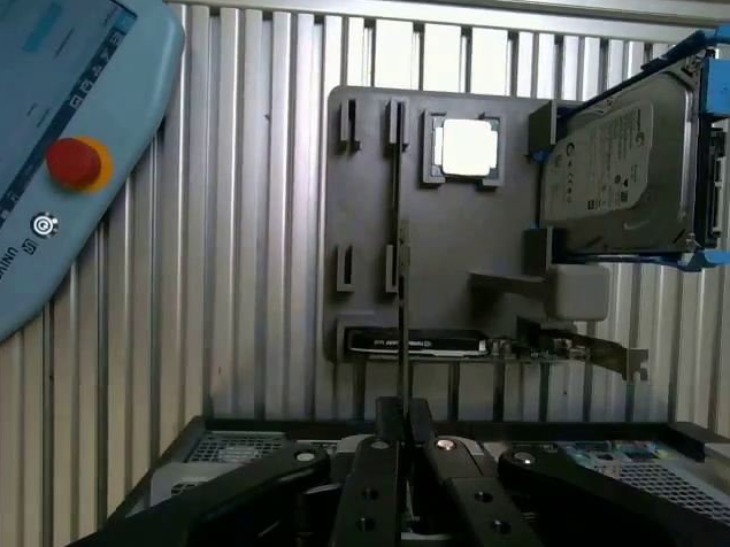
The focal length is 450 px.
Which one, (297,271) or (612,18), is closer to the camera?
(297,271)

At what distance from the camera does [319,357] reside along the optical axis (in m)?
0.364

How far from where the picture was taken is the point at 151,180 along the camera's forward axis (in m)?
0.347

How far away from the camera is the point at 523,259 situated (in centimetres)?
36.9

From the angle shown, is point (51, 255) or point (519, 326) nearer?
point (51, 255)

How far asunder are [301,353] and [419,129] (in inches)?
7.88

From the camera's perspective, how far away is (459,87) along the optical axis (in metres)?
0.371

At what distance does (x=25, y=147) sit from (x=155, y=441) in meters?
0.231

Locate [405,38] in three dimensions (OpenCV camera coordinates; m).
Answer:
(0.032, -0.189, 0.365)

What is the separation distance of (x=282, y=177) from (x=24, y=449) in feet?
0.942

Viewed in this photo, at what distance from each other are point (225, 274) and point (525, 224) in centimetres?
24.4

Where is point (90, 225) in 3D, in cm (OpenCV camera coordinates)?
(-19.1, -3.3, 31.2)

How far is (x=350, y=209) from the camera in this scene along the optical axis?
35.6cm

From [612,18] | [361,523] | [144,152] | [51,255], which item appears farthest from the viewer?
[612,18]

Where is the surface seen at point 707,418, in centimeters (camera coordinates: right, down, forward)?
(30.6, 13.0, 39.9)

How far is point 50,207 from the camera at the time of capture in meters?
0.304

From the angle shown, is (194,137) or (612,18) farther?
(612,18)

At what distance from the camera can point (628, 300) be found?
392 millimetres

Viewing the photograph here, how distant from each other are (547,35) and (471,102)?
0.305 feet

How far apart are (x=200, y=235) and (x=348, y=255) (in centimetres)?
11.6

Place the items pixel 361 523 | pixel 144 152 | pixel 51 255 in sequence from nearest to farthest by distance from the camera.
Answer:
pixel 361 523, pixel 51 255, pixel 144 152

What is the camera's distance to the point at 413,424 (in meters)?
0.126

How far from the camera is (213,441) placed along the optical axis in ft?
1.084
